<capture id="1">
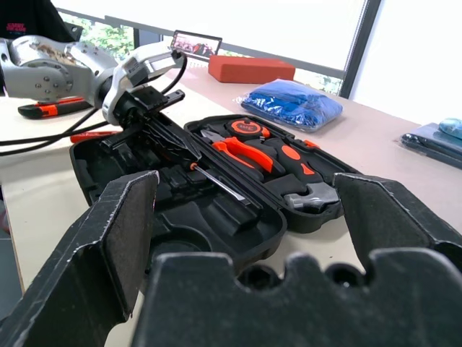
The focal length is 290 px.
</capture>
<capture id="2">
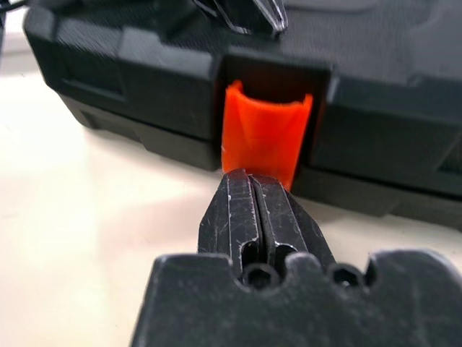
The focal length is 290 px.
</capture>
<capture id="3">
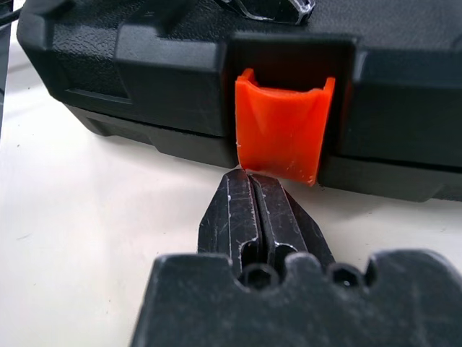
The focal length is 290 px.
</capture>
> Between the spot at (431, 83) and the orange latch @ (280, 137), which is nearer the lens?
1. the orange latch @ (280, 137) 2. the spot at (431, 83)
2
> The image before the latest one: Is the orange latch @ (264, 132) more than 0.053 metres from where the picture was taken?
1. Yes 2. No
1
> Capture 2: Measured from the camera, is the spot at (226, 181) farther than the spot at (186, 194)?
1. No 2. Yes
1
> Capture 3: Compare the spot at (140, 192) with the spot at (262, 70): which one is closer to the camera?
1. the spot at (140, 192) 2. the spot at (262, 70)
2
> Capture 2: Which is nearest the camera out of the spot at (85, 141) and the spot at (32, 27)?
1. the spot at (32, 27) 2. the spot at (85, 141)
1
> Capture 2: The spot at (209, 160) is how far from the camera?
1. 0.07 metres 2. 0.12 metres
2
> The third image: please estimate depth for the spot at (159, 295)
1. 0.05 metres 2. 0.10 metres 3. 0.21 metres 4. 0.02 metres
1
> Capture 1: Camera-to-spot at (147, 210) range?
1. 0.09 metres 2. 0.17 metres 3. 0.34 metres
1
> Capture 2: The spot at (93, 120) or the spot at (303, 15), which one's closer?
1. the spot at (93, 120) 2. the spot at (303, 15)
2
